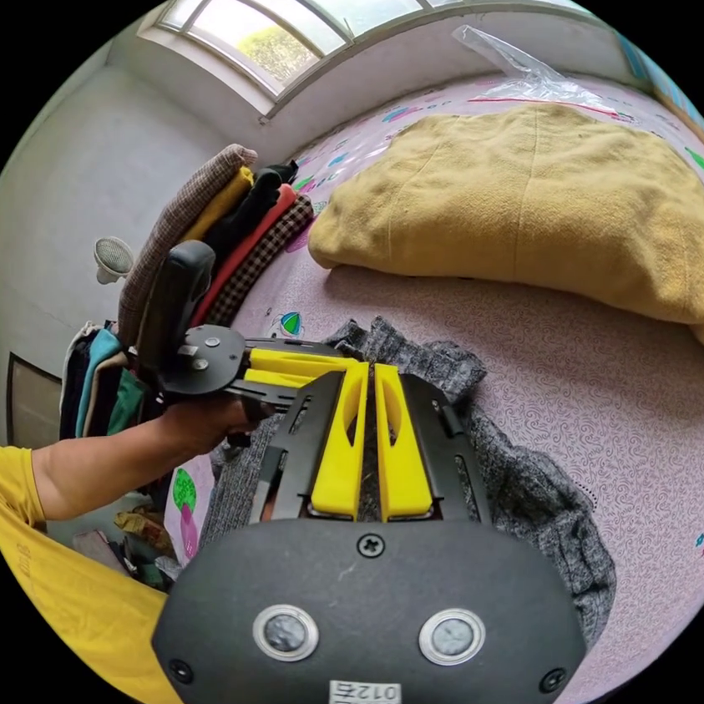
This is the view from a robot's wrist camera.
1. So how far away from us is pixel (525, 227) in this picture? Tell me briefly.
It's about 13.2 cm away.
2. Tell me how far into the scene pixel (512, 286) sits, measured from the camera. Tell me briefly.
Depth: 20.7 cm.
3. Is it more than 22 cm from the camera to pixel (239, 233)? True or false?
true
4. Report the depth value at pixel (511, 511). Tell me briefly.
Close to 12.7 cm.
